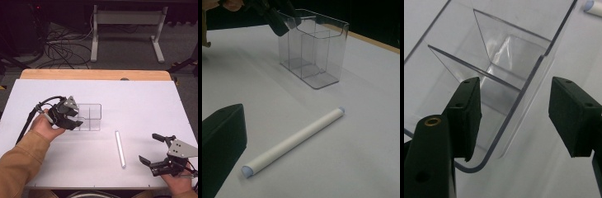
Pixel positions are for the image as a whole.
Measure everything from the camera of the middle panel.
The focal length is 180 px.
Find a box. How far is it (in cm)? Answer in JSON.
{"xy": [316, 47], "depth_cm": 26.1}
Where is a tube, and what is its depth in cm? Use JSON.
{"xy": [294, 139], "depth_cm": 19.8}
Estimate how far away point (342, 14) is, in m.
1.453
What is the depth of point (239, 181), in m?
0.164
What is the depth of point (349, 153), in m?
0.199
